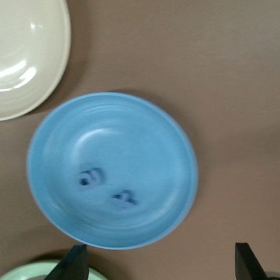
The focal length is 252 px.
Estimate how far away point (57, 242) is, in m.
0.353
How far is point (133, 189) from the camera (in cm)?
32.4
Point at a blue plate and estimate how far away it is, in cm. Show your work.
Position in the image: (163, 130)
Edges: (26, 170), (198, 170)
Size in the image = 198 - 26 = 172 px
Actual size: about 20.1 cm
Distance from the camera = focal length * actual size / size in the image = 252 * 20.1 / 172 = 29.4 cm
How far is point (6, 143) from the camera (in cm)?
30.9
